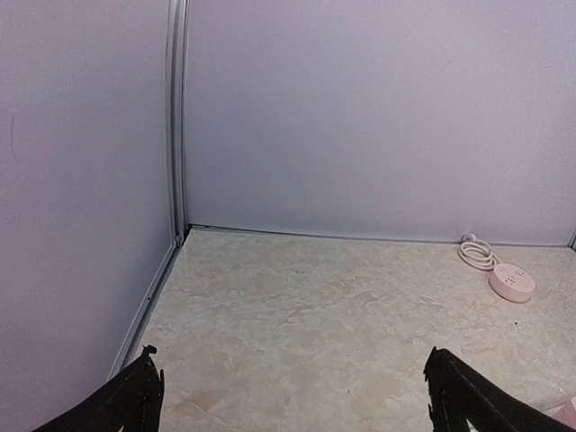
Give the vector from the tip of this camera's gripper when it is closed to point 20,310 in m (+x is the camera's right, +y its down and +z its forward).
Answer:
(-0.227, 0.028, 0.097)

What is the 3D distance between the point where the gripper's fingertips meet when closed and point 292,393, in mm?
283

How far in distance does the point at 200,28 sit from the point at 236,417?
0.621 metres

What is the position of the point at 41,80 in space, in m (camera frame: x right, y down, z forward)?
(-0.217, -0.119, 0.202)

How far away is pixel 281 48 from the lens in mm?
536

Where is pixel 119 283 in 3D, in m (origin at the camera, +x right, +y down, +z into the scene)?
(-0.236, 0.093, 0.393)

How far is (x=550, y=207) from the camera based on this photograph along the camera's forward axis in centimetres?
70.2

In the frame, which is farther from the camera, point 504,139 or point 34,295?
point 504,139

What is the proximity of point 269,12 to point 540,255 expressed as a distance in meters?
0.884

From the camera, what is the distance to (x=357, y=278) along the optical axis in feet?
1.801

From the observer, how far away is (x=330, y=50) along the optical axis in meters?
0.541

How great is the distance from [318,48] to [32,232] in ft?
1.769

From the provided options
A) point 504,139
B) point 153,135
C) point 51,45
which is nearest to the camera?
point 51,45

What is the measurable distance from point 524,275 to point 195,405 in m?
0.643

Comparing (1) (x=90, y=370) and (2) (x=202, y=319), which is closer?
(1) (x=90, y=370)

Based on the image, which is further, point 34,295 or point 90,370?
point 90,370

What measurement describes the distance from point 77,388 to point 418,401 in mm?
397

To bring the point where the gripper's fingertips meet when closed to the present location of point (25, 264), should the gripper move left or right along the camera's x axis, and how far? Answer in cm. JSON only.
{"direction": "left", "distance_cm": 22.6}

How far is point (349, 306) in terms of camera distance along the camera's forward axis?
0.480 metres

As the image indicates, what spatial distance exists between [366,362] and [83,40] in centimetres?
51.1

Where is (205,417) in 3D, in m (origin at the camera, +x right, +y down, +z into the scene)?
(-0.090, 0.218, 0.290)

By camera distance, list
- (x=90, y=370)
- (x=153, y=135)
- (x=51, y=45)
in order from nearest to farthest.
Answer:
(x=51, y=45) → (x=90, y=370) → (x=153, y=135)

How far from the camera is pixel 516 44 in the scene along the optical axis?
51.9 cm

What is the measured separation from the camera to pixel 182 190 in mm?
633

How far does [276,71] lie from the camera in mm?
556

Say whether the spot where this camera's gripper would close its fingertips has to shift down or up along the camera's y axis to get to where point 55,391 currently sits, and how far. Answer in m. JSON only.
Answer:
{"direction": "down", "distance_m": 0.121}

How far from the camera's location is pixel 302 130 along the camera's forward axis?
1.994 feet
